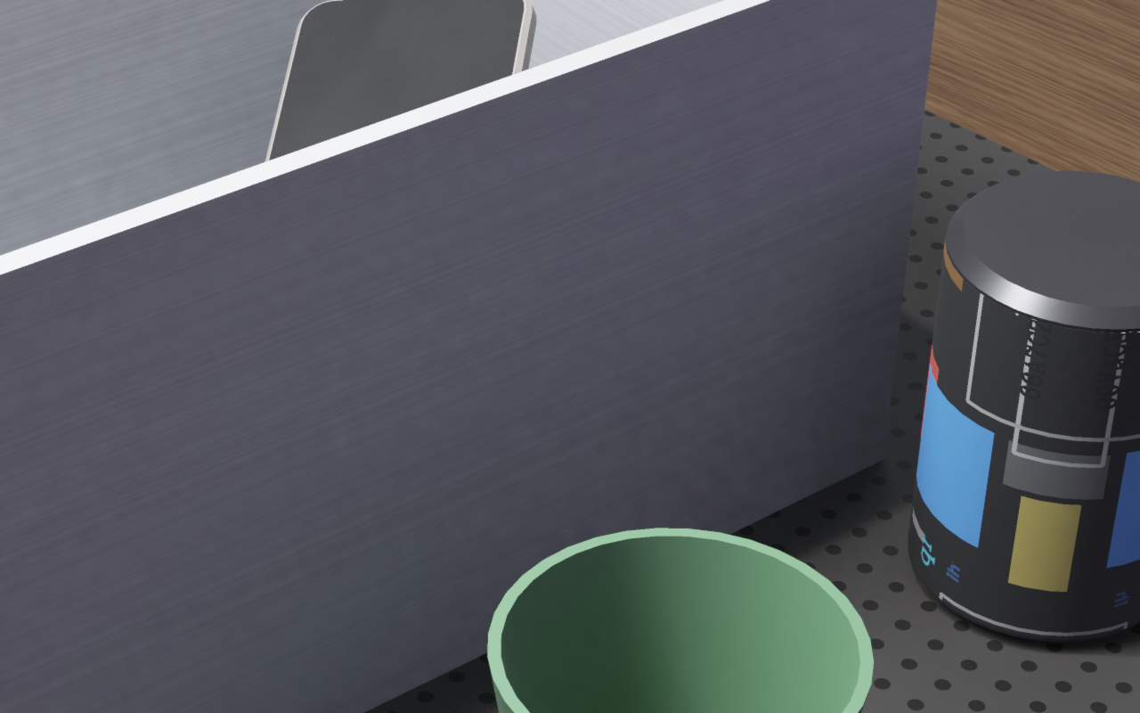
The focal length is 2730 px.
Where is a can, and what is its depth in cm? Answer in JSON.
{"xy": [1035, 412], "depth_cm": 69.8}
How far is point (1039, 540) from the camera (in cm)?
71.9
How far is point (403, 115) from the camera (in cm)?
62.9
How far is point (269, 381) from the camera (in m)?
0.63
